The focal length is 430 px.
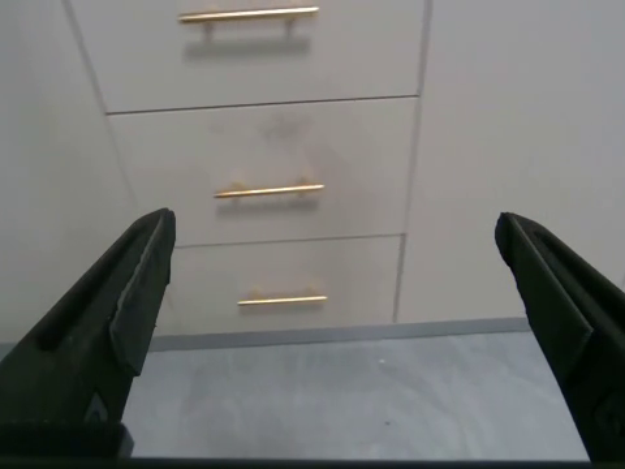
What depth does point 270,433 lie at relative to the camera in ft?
2.454

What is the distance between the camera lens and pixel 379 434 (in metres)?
0.741

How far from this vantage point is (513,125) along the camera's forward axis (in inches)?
23.86

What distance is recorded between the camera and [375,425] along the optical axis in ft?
2.469

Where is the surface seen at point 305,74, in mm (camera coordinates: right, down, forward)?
(-9, -206, 547)

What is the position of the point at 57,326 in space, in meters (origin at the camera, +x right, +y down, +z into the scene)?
(-0.048, 0.017, 0.079)

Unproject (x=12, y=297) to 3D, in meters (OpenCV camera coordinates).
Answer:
(-0.567, 0.119, 0.795)

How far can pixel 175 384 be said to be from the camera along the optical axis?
816 millimetres

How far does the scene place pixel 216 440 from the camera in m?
0.739

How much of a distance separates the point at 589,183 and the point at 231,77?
57.2cm

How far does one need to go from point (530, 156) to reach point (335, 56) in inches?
13.20

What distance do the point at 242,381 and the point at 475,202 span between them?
0.535 metres

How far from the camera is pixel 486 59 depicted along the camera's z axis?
54.6 cm

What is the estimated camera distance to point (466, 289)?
83.5cm

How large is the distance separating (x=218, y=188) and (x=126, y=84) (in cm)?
18.9

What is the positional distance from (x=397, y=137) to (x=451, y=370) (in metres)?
0.473

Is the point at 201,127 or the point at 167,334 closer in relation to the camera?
the point at 201,127

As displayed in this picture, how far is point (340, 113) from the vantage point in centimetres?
58.3

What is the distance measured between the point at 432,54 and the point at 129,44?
0.375 m

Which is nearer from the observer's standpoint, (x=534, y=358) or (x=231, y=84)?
(x=231, y=84)

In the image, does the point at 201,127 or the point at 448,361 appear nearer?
the point at 201,127
